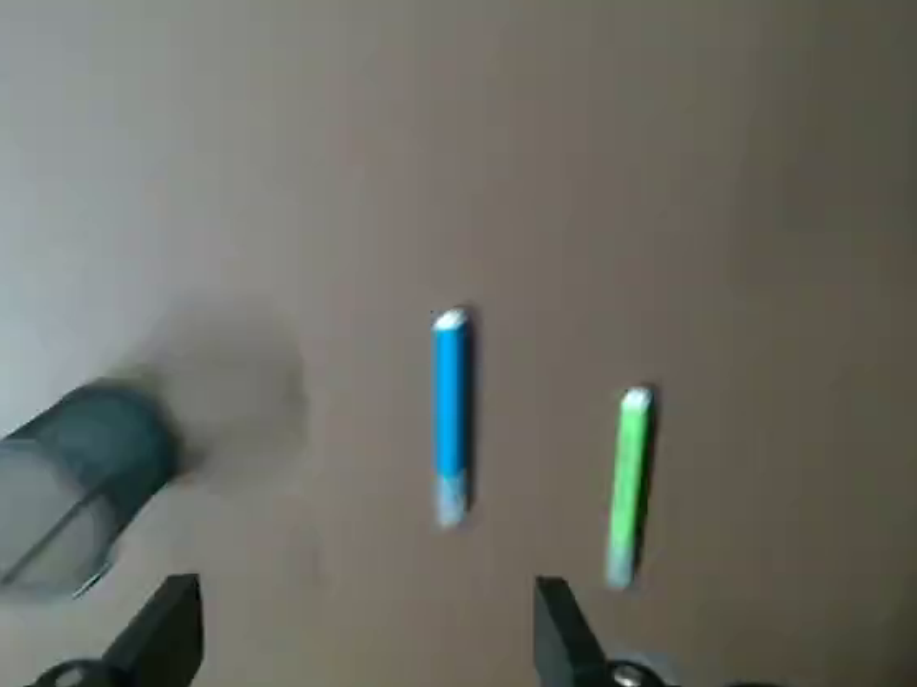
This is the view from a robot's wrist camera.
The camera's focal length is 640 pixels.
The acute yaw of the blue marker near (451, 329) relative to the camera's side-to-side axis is 90 deg.
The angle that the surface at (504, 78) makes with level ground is 0 deg.
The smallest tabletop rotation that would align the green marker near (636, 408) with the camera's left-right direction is 90 deg.
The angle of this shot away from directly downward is 16 deg.
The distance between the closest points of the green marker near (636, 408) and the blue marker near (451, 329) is 87 mm.
